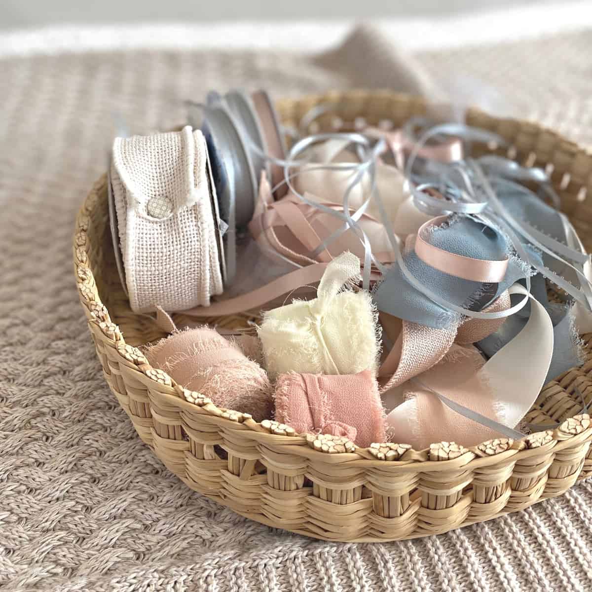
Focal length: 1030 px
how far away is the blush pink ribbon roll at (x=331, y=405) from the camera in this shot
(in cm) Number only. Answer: 44.7
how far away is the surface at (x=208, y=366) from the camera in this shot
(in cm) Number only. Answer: 46.2
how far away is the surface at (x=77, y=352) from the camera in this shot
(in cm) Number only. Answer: 53.1
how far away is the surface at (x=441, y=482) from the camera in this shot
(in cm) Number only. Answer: 42.5
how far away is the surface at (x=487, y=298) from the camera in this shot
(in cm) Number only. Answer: 49.3
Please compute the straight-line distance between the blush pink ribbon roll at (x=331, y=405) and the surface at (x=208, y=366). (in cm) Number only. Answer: 5.9
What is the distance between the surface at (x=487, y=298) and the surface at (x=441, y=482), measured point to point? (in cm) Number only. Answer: 10.6
